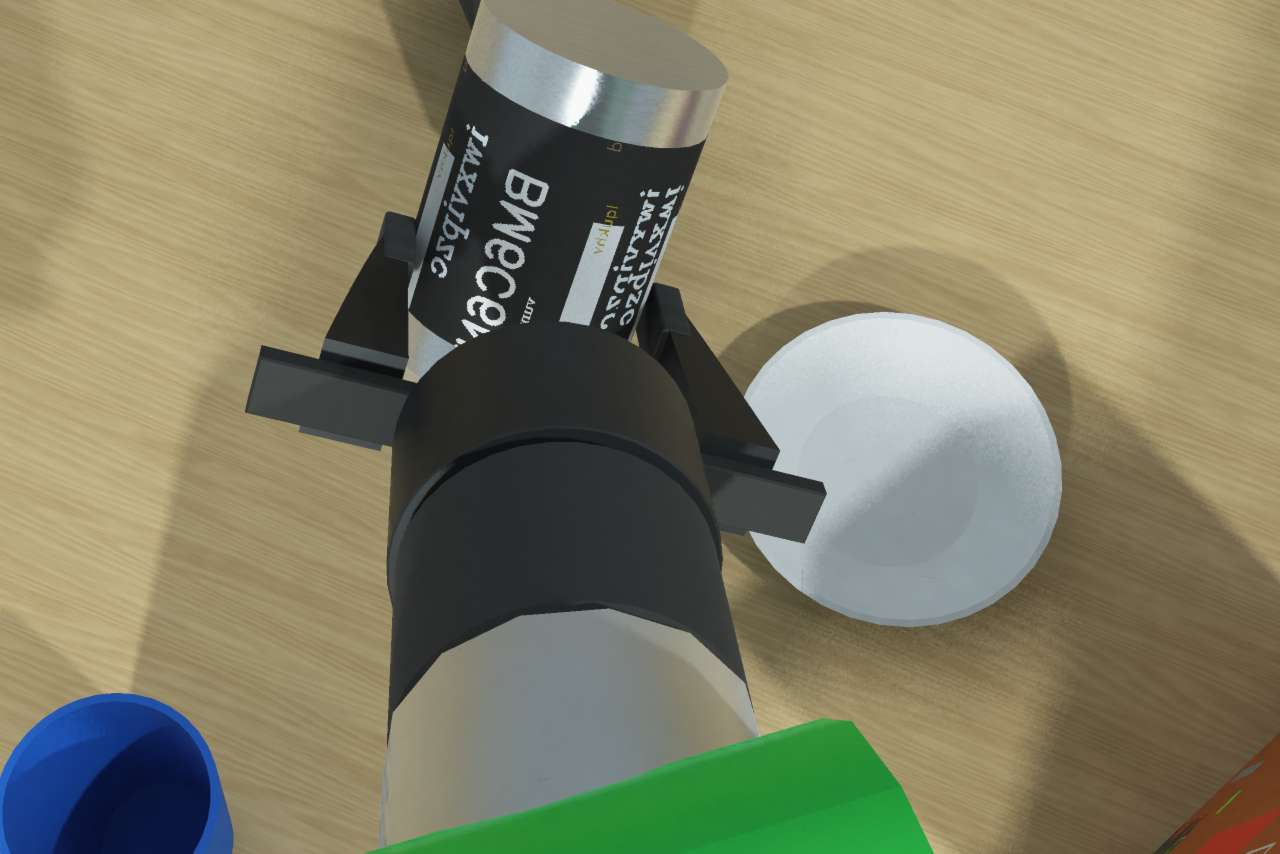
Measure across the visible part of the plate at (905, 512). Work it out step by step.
Physical size: about 13.9 cm
Edges: (898, 313), (910, 626)
Size in the image = sqrt((910 - 898)^2 + (626 - 313)^2) = 313 px
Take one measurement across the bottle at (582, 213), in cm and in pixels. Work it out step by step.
Physical size: about 6.2 cm
Edges: (431, 167), (668, 239)
Size in the image = sqrt((668 - 431)^2 + (239 - 167)^2) = 248 px
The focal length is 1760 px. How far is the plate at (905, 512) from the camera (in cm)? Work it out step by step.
Distance from the camera = focal length * physical size / size in the image = 1760 * 13.9 / 313 = 78.2 cm
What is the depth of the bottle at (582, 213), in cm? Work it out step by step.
Distance from the camera = focal length * physical size / size in the image = 1760 * 6.2 / 248 = 44.0 cm
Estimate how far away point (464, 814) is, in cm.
24.9
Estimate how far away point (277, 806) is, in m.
0.700
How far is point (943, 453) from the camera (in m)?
0.765
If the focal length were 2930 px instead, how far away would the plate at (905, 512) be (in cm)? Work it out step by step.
Distance from the camera = focal length * physical size / size in the image = 2930 * 13.9 / 313 = 130.1 cm
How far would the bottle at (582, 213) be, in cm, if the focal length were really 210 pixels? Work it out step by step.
Distance from the camera = focal length * physical size / size in the image = 210 * 6.2 / 248 = 5.2 cm
